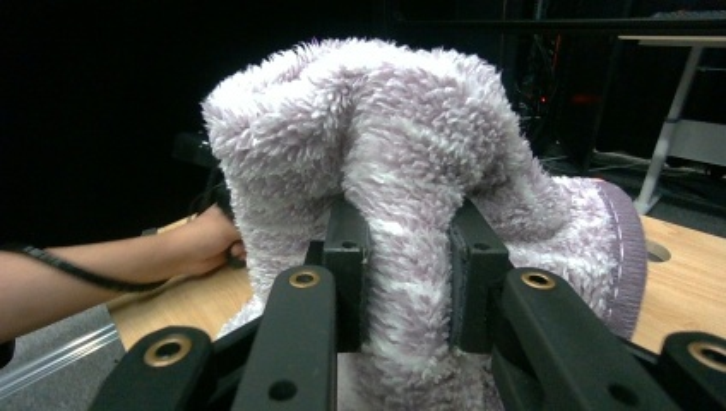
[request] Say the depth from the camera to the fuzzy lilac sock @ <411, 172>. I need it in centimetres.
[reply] 8.9 cm.
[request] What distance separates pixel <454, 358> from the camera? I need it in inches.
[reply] 3.4 in.
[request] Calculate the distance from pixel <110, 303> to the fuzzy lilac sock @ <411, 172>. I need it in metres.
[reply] 0.495 m.
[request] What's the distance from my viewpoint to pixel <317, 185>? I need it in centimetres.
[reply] 9.6 cm.
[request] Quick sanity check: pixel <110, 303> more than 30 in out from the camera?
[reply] No.
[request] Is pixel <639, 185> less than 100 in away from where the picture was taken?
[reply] Yes.
